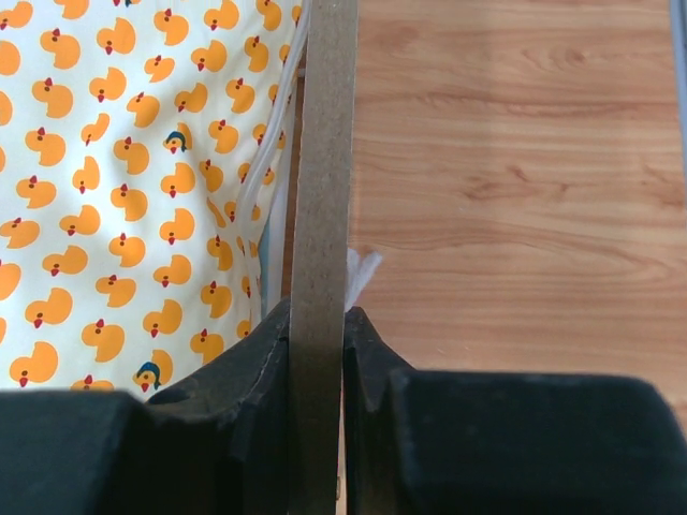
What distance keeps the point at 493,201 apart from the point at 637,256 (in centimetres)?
12.3

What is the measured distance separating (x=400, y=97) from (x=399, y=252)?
13.6 cm

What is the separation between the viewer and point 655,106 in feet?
1.30

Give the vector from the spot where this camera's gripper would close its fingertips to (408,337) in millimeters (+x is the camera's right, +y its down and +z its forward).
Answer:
(58, 45, 208)

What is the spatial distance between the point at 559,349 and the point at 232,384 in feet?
1.11

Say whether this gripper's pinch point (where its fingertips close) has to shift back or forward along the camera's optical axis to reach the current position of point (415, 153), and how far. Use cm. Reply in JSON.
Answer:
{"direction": "forward", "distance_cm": 23.6}

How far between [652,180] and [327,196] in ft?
1.27

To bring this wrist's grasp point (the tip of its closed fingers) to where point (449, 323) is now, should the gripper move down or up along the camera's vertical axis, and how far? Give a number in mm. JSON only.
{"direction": "down", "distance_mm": 34}

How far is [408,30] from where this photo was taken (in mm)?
406

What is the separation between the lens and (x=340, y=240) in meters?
0.10

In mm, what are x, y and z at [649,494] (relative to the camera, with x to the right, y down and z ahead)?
(20, 16, 31)

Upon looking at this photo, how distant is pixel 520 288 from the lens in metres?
0.36

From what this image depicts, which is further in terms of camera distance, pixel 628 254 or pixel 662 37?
pixel 662 37

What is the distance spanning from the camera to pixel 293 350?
0.10 meters

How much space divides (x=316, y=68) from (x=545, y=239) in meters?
0.32

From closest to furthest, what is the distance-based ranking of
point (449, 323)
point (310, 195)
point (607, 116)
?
point (310, 195), point (449, 323), point (607, 116)

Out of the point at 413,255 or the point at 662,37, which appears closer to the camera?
the point at 413,255

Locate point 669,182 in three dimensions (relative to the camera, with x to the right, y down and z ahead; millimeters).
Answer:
(272, -62, 383)

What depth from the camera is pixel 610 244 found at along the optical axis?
37.3 cm

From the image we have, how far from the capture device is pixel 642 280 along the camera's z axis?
36.8cm

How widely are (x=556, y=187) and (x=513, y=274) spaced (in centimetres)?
8.4

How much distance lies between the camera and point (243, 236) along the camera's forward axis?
11.03 inches

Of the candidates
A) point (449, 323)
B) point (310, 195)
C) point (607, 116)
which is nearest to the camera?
point (310, 195)

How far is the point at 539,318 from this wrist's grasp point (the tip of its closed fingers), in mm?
268

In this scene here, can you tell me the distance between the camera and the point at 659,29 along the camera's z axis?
0.41m

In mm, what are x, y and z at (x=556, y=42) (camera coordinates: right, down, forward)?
(189, -191, 406)
